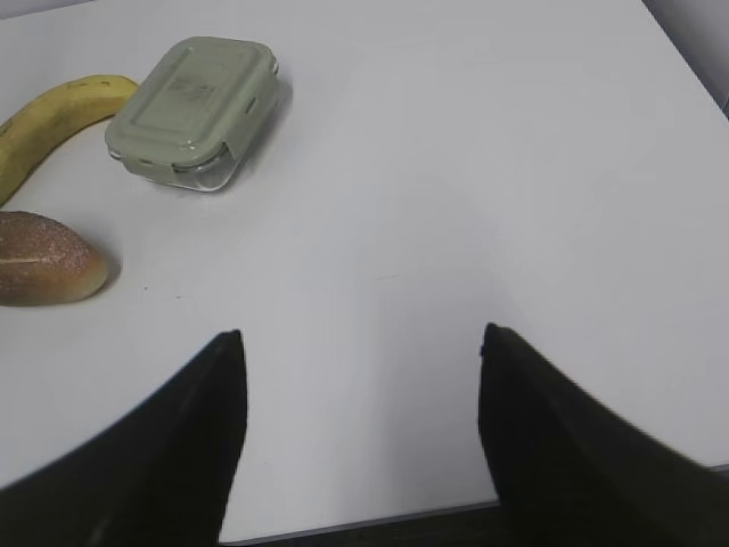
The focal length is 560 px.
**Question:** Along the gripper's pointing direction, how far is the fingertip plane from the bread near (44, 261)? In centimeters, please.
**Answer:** Looks like 25.0 cm.

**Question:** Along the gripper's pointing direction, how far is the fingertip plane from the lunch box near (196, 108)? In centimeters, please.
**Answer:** Looks like 34.0 cm.

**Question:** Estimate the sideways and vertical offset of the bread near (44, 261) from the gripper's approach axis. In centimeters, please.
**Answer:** Move the gripper 20.9 cm left and 8.9 cm down.

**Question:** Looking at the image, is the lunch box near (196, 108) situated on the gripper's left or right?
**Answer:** Confirmed: left.

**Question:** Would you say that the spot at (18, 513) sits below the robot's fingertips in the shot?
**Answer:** Yes.

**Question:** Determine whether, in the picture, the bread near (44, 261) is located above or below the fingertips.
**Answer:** The bread near (44, 261) appears above the fingertips in the picture.

